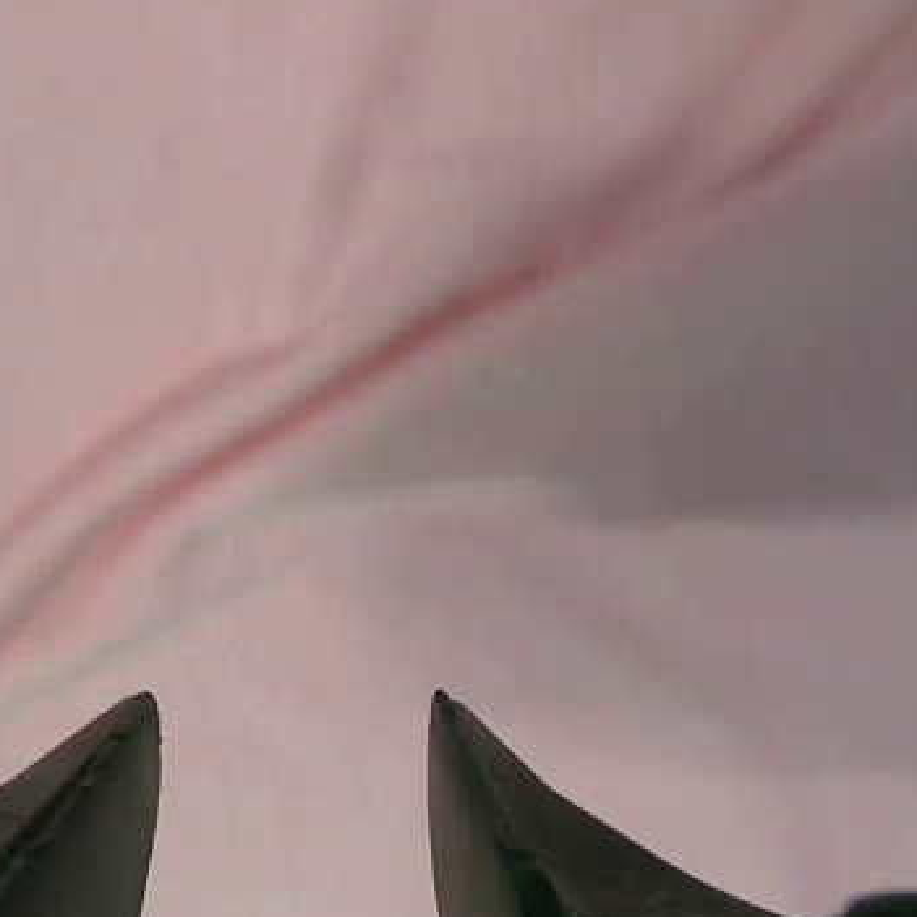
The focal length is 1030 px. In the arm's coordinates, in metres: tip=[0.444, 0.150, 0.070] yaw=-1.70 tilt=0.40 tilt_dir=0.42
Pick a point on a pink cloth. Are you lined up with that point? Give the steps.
Pink cloth: at (615, 356)
Spot straight below the gripper: (359, 557)
Gap right in the image ≈ 0.041 m
Gap up in the image ≈ 0.041 m
Image right, in the arm's axes = (cos(yaw), sin(yaw)) = (cos(-1.70), sin(-1.70)) = (-0.129, -0.992)
Image up, in the arm's axes = (-sin(yaw), cos(yaw)) = (0.992, -0.129)
Move = gap right · image right + gap up · image up = 0.041 · (-0.129, -0.992) + 0.041 · (0.992, -0.129) = (0.035, -0.046) m
New position = tip + move = (0.444, 0.150) + (0.035, -0.046) = (0.479, 0.104) m
Length of the move = √(0.035² + (-0.046)²) = 0.058 m
Lined up (within 0.02 m)? 0.058 ≥ 0.02, so no
